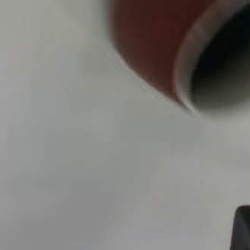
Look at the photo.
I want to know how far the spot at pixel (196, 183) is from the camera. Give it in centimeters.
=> 43.8 centimeters
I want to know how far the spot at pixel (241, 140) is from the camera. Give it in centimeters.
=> 42.7 centimeters
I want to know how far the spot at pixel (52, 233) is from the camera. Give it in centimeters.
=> 39.2 centimeters
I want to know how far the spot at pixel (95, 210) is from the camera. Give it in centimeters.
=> 39.8 centimeters
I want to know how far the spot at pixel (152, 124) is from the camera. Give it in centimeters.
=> 36.3 centimeters
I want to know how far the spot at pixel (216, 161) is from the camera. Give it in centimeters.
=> 43.0 centimeters
